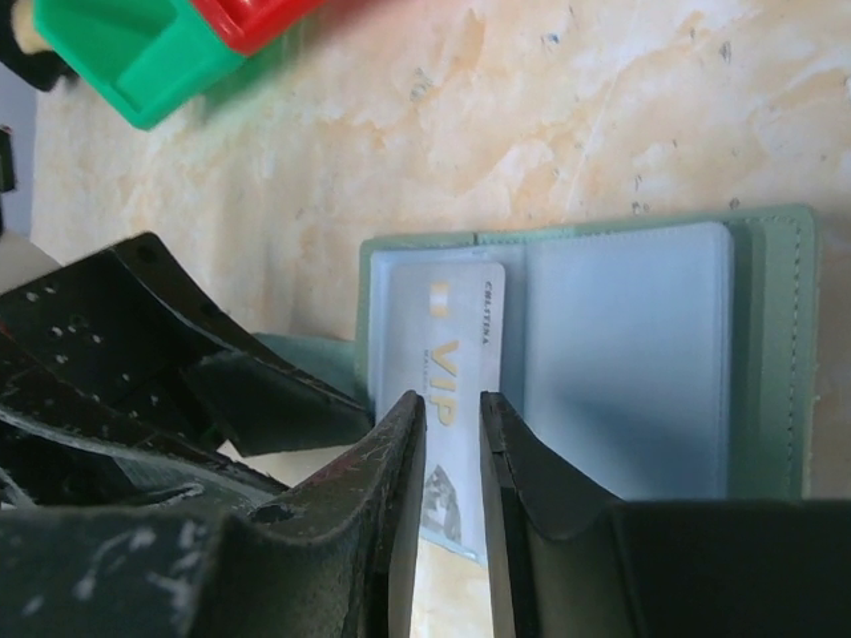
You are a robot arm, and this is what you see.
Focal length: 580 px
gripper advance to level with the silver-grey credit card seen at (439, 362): 29 millimetres
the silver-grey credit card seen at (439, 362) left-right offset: left by 6 millimetres
